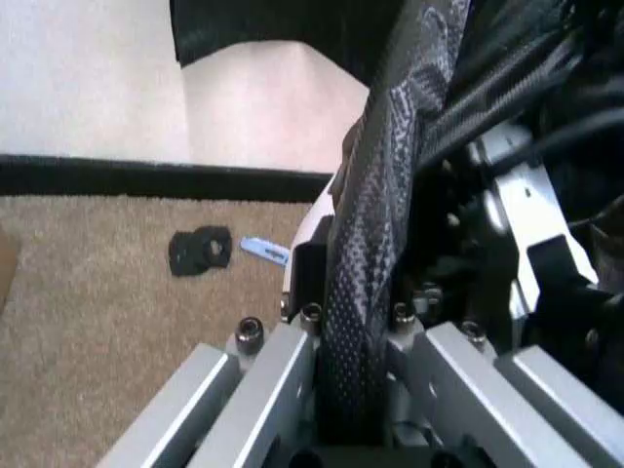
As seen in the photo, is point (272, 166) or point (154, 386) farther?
point (272, 166)

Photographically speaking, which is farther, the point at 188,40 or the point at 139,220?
the point at 139,220

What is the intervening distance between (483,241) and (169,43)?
0.372 metres

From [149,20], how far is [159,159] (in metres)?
0.156

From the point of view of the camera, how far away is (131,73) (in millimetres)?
376

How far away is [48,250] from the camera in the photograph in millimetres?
415

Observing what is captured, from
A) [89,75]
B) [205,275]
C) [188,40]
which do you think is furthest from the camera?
[205,275]

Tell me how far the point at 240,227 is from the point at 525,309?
0.430 meters

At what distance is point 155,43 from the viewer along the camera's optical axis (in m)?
0.363

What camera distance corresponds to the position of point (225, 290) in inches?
18.03

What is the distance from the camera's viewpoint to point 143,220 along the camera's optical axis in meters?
0.472

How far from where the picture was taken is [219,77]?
0.409 metres

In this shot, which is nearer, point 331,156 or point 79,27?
point 79,27

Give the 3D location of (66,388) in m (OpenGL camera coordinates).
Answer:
(-0.270, -0.127, -0.347)

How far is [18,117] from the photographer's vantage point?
37.5 centimetres

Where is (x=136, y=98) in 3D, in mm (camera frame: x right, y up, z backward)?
(-221, 131, -398)

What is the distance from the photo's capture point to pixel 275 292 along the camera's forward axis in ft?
1.577

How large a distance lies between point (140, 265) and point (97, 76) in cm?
18.7

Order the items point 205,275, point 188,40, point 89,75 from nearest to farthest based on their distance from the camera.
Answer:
point 188,40 → point 89,75 → point 205,275

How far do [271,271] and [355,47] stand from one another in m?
0.268

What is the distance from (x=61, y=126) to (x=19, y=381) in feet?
0.754

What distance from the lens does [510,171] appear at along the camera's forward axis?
0.149 meters

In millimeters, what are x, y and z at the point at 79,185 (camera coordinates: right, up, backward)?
(-332, 55, -450)
